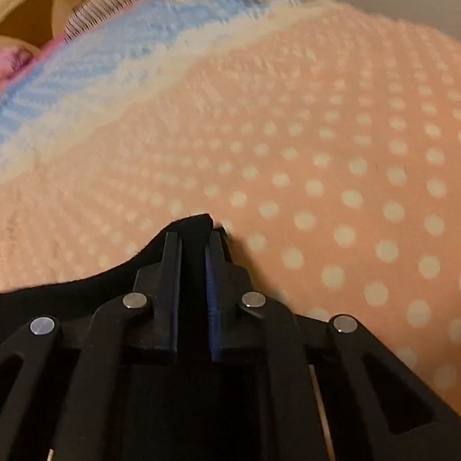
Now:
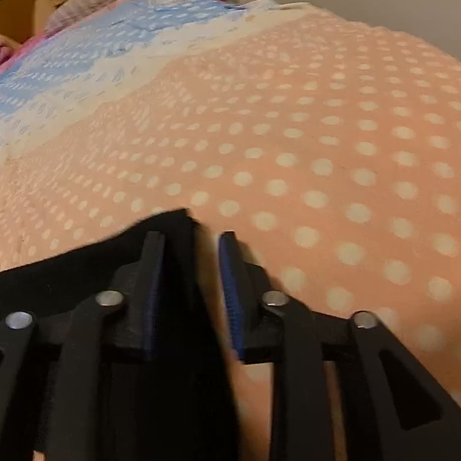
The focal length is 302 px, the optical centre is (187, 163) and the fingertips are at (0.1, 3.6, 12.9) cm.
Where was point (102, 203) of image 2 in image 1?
[138, 206]
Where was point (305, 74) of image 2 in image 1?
[333, 72]
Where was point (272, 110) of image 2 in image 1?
[303, 109]
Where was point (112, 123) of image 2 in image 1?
[142, 125]
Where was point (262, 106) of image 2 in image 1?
[293, 106]
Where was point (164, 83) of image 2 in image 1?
[192, 83]
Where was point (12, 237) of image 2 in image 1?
[47, 242]
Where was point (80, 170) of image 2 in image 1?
[112, 173]
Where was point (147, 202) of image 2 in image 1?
[184, 204]
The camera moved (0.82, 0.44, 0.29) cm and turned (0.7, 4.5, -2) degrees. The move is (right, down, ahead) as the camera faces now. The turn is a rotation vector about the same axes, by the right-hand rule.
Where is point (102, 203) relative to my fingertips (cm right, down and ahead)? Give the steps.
Same point in image 1: (138, 206)
Lens distortion: too large to triangulate
Estimated depth ~ 22.1 cm
Right of the camera ~ -6.5 cm
Down from the camera ~ 3.1 cm
From the fingertips = (right, down, depth) - fingertips = (-6.5, 3.1, 22.1) - (0.1, 3.6, 12.9) = (-6.6, -0.5, 9.2) cm
Between the fingers? no
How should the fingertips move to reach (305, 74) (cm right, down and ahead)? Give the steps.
Same point in image 1: (333, 72)
Lens distortion: too large to triangulate
Estimated depth ~ 23.4 cm
Right of the camera ~ 10.0 cm
Down from the camera ~ -7.5 cm
From the fingertips = (right, down, depth) - fingertips = (10.0, -7.5, 23.4) - (0.1, 3.6, 12.9) = (9.9, -11.1, 10.5) cm
Between the fingers? no
